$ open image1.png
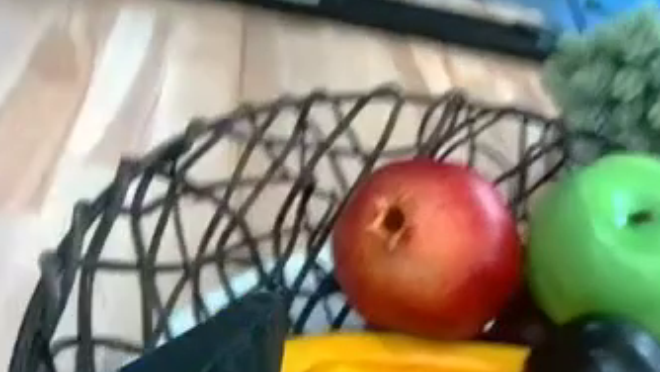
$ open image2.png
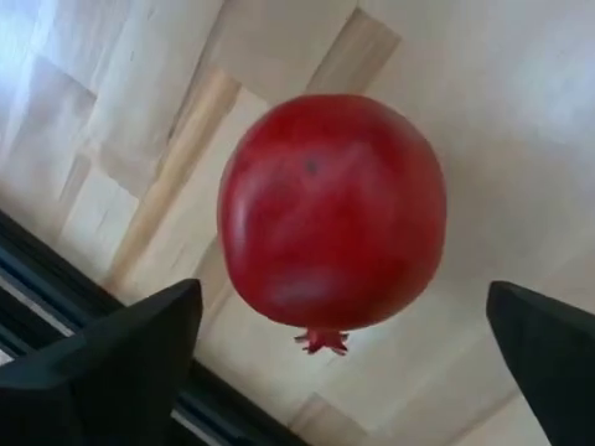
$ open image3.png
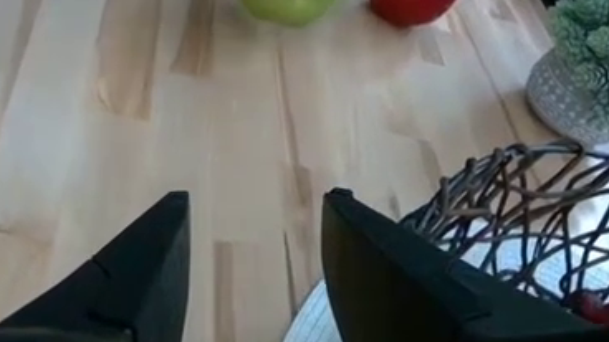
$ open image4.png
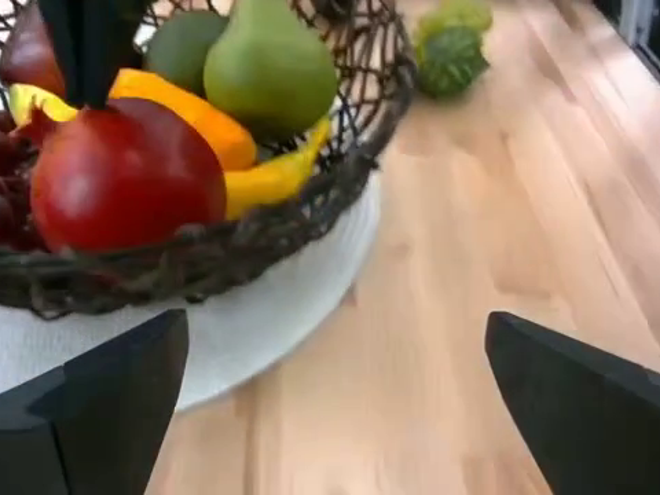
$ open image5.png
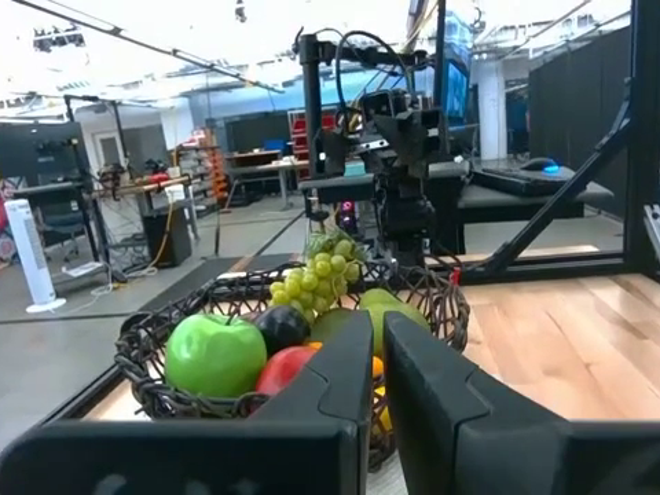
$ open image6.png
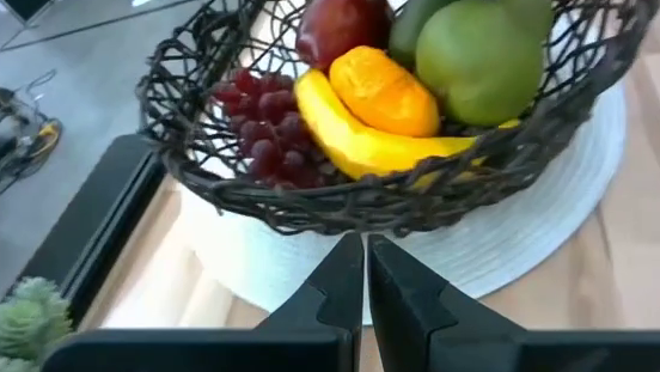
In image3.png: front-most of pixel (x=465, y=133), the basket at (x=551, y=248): basket at (x=551, y=248)
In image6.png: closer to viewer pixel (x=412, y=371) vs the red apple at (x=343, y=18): pixel (x=412, y=371)
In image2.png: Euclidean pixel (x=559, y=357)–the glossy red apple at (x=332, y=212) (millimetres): 60
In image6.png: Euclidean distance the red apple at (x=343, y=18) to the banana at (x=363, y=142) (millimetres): 127
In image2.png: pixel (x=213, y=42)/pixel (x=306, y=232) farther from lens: pixel (x=213, y=42)
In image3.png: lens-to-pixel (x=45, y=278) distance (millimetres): 257
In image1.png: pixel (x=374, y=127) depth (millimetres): 503
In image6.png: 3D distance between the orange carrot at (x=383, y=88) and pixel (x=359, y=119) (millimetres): 26
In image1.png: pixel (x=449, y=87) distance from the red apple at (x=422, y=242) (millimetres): 379
